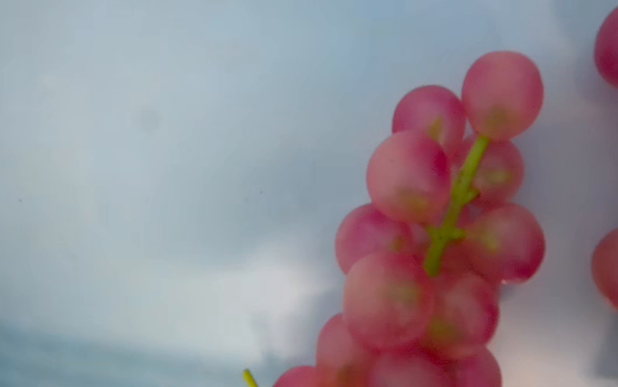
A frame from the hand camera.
1. Please report the distance between the lens and the point at column 46, row 94. Tell me briefly.
About 17.1cm from the camera.
2. What's the depth of the point at column 533, row 17 in this frame? Tell me briefly.
9.1cm or so.
3. Would the point at column 293, row 259 be farther from the viewpoint than the point at column 81, row 100? True or false?
false
4. Are the camera and the point at column 196, row 166 less than 25cm apart? True or false?
true
5. If I'm looking through this camera, how far away is the point at column 147, row 379? Tell me briefly.
About 16.3cm from the camera.
6. Calculate the distance from the point at column 147, row 379 to the point at column 149, row 239. Tell me briefly.
Somewhere around 5.0cm.
